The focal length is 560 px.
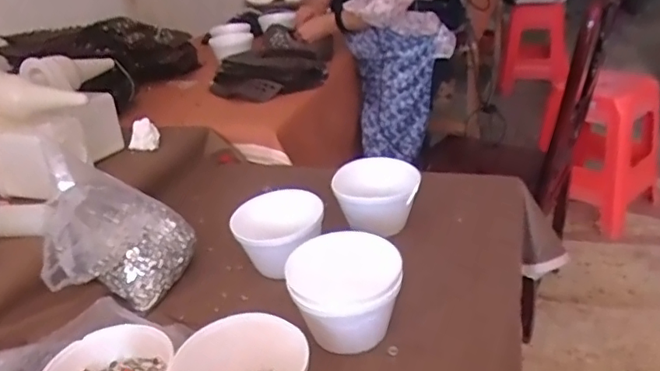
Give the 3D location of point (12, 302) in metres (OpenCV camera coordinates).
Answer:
(-0.381, 0.139, 0.675)

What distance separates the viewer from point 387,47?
1.497 metres

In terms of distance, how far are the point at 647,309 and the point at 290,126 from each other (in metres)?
1.134

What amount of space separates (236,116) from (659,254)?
136.8 cm

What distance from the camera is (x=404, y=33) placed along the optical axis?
4.813 feet

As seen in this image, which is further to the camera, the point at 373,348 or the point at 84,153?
the point at 84,153

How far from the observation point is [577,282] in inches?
65.63

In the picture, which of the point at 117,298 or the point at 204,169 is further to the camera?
the point at 204,169

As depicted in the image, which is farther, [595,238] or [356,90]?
[595,238]

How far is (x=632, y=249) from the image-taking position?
175.8cm

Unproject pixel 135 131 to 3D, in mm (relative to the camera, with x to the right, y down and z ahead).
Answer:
(-356, -99, 1029)

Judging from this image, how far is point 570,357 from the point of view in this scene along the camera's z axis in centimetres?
143.0

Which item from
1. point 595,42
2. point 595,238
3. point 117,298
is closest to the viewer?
point 117,298

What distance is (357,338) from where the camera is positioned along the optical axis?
1.988 ft

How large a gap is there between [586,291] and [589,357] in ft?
0.905

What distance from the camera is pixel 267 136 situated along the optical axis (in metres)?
1.114

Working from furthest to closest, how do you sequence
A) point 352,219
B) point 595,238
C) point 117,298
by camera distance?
1. point 595,238
2. point 352,219
3. point 117,298

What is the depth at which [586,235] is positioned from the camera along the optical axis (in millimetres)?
1932

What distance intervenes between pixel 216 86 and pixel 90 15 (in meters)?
0.687

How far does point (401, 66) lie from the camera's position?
1518 mm

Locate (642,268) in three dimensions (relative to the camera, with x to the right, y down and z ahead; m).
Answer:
(0.935, 0.248, 1.685)

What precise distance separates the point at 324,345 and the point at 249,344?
9.4 cm

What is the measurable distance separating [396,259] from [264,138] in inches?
22.14
